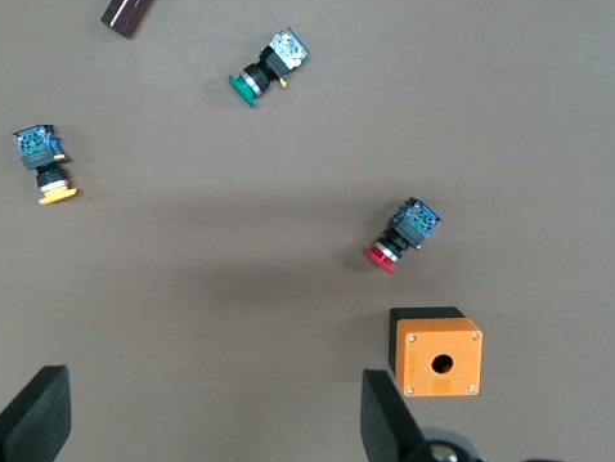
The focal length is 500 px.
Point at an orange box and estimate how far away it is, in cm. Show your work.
Pixel: (436, 344)
Opposite edges: (436, 308), (436, 395)
Size in the image = 395 - 308 = 87 px
Real size ≈ 9.1 cm
Distance from the camera = focal length × real size / size in the image = 500 × 9.1 / 87 = 52.3 cm
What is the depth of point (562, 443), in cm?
58.0
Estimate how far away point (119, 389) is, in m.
0.577
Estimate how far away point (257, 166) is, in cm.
52.9
